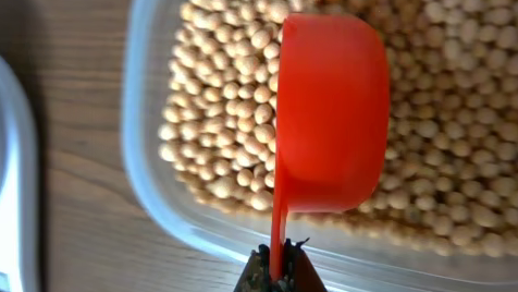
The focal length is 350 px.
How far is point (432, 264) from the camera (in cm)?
11.7
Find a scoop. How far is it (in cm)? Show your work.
Position in the image: (332, 111)
Endpoints: (277, 146), (383, 151)
Apparent span = √((383 − 277)² + (151 − 146)²) = 106 px
Physical span ≈ 2.8 cm
Distance from the camera = focal length × physical span / apparent span = 350 × 2.8 / 106 = 9.2 cm
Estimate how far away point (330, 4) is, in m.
0.120
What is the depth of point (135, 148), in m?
0.132
